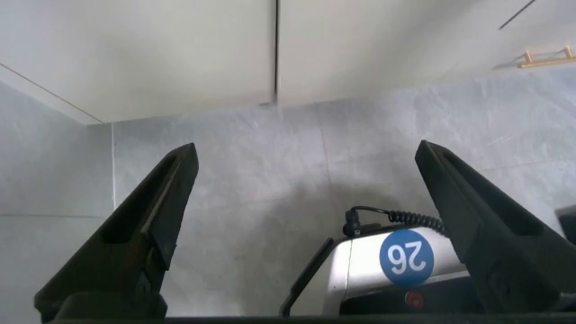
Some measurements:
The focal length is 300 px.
(1) Give an estimate of the distance between the spot at pixel 292,84 and the spot at pixel 500,56. Use inches. A rough figure will do. Format: JSON
Solution: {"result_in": 19}
(2) Can you see the tiled floor? Format: JSON
Solution: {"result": true}
(3) What depth does the camera see the spot at pixel 307,142 at in inches? A rough figure will do. Format: JSON
Solution: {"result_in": 31}
